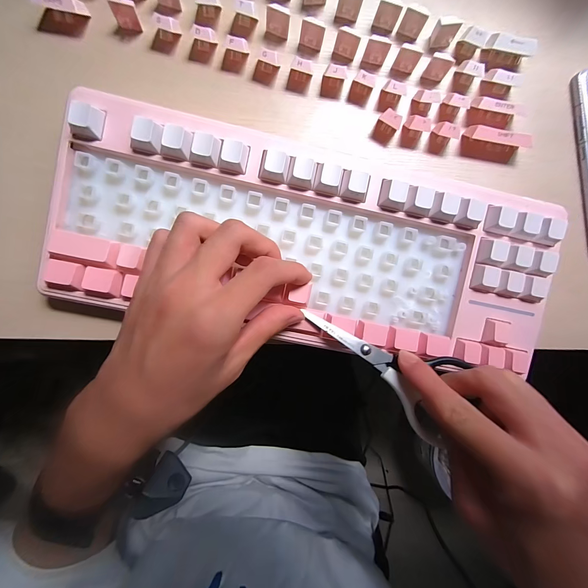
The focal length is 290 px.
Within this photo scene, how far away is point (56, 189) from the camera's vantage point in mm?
187

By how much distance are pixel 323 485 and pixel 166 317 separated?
348 millimetres

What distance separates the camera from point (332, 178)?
19.0 cm

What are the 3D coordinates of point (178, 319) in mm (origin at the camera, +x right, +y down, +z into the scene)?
(-57, 13, 142)

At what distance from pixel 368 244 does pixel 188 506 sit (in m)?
0.369

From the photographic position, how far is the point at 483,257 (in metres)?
0.204

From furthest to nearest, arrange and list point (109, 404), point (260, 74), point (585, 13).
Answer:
point (585, 13), point (260, 74), point (109, 404)

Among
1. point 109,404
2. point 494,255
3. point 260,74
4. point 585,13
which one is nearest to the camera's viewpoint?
point 109,404

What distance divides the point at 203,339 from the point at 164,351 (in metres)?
0.021

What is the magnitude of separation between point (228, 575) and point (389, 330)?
0.793 feet

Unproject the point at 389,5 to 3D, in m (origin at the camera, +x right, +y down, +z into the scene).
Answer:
(0.073, -0.220, 0.219)

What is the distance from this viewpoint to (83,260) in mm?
186

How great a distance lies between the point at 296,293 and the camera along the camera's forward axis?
0.195m

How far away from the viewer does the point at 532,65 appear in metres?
0.244

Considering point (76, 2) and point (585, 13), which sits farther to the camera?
point (585, 13)

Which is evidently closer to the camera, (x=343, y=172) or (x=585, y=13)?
(x=343, y=172)

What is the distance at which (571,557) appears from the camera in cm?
13.1

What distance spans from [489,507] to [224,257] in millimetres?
193

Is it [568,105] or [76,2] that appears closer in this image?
[76,2]

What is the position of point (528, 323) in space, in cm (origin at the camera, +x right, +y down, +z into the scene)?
(17.6, 2.2, 21.5)

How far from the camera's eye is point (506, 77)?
22.6 centimetres

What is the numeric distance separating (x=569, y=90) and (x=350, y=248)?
238mm

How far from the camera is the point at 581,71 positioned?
0.241m
